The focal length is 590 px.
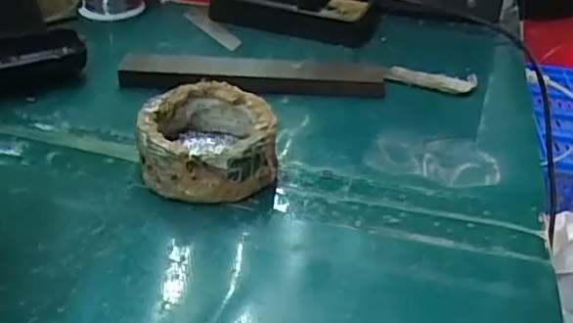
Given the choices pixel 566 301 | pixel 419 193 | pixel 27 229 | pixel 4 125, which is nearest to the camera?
pixel 27 229

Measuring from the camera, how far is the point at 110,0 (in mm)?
557

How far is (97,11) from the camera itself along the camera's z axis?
56.0cm

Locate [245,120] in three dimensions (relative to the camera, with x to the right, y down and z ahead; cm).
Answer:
(-2.8, -2.8, 40.5)

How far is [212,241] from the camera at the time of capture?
0.337 metres

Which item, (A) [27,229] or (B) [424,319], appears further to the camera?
(A) [27,229]

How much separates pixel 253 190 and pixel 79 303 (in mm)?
120

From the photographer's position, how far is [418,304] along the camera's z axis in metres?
0.305

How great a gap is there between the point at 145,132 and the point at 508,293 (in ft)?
0.727

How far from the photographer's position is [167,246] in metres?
0.331

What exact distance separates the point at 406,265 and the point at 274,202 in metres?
0.089

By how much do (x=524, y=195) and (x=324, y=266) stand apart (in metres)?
0.155

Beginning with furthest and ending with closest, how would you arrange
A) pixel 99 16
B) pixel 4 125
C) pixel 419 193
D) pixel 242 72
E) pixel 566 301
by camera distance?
pixel 566 301 → pixel 99 16 → pixel 242 72 → pixel 4 125 → pixel 419 193

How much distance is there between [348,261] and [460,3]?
0.364 meters

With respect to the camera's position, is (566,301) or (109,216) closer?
(109,216)

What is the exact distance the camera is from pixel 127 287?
305 mm

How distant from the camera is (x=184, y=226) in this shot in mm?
347

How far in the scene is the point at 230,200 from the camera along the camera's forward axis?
359mm

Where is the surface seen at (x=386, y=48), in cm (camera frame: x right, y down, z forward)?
(9.2, -10.4, 54.8)

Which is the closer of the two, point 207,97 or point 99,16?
point 207,97

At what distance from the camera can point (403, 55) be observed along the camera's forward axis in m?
0.559

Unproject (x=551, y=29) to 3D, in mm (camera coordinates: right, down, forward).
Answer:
(602, -298, 1349)

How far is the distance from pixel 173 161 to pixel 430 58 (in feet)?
1.003
